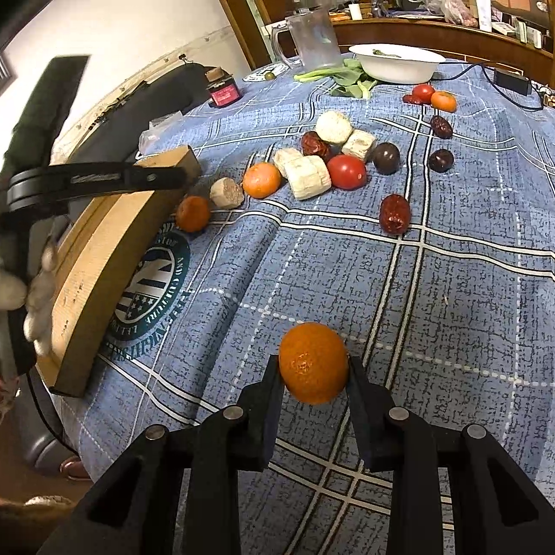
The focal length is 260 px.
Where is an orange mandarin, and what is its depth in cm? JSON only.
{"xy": [314, 369], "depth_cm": 9.7}
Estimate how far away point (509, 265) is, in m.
0.135
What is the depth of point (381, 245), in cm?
16.8
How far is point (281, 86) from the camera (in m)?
0.387
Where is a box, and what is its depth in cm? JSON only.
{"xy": [115, 252], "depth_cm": 19.1}
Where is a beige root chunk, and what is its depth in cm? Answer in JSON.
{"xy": [227, 192], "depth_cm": 21.6}
